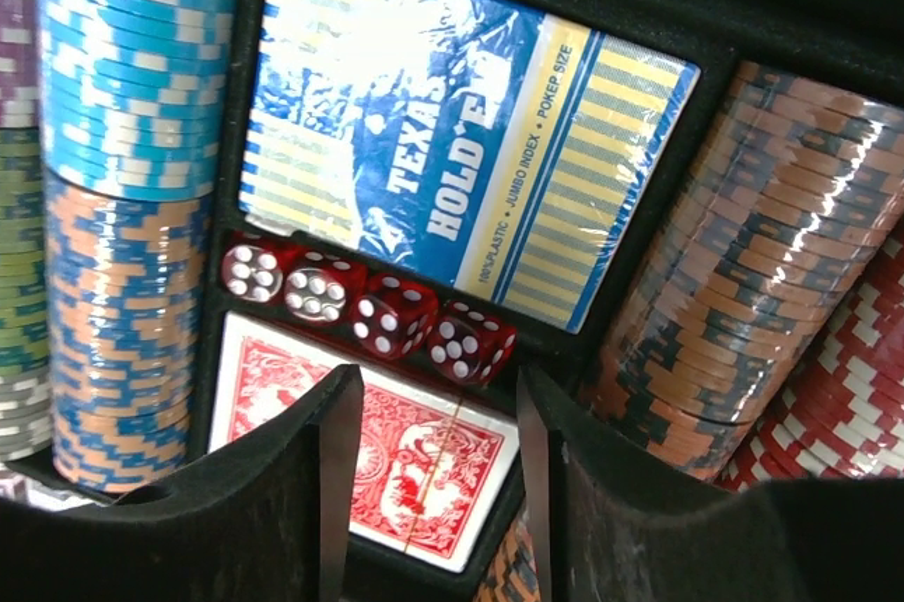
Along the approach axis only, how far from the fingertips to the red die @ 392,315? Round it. Approx. 2 cm
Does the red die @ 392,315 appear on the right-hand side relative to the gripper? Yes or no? No
